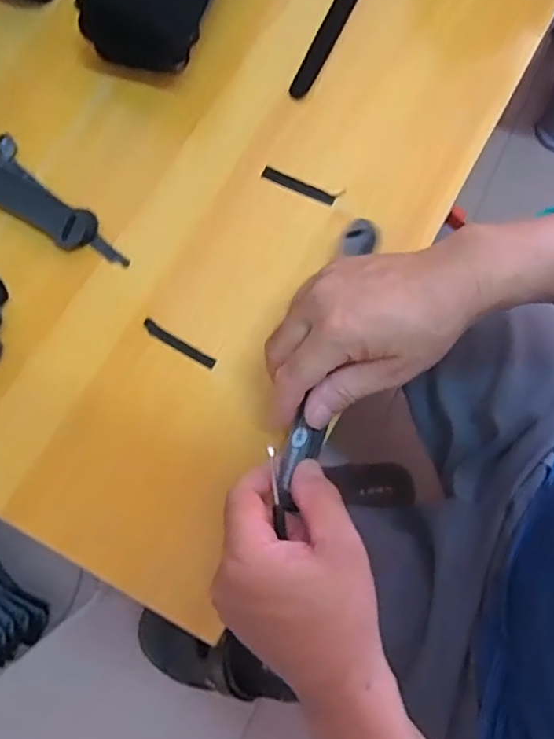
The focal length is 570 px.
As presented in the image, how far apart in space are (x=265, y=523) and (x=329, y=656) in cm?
7.3

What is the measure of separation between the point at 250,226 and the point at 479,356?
0.760 feet

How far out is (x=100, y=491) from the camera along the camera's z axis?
38.8 cm

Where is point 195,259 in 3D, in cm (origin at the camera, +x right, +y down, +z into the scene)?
(-5.9, -8.4, 44.1)

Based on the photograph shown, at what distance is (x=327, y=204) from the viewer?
0.445 m

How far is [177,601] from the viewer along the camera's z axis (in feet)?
1.175

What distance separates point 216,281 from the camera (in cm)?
43.6

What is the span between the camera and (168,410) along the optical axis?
409 millimetres

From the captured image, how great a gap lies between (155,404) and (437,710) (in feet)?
1.002

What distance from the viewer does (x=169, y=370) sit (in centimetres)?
41.9

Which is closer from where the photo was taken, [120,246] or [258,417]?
[258,417]

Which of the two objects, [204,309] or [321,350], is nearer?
[321,350]

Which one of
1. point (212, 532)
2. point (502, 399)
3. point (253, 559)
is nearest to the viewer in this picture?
point (253, 559)

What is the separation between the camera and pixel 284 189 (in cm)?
44.8

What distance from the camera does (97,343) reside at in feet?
1.401

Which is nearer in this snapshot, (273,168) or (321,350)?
(321,350)

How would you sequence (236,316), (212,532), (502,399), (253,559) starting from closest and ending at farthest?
(253,559) < (212,532) < (236,316) < (502,399)

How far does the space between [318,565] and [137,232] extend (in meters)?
0.286

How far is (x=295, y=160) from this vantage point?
0.459m

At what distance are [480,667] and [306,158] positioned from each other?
1.368 ft

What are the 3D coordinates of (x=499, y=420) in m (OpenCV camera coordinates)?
(0.194, 0.044, 0.477)

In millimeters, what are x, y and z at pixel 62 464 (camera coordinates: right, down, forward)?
(-139, 62, 397)

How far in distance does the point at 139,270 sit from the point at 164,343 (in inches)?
2.41
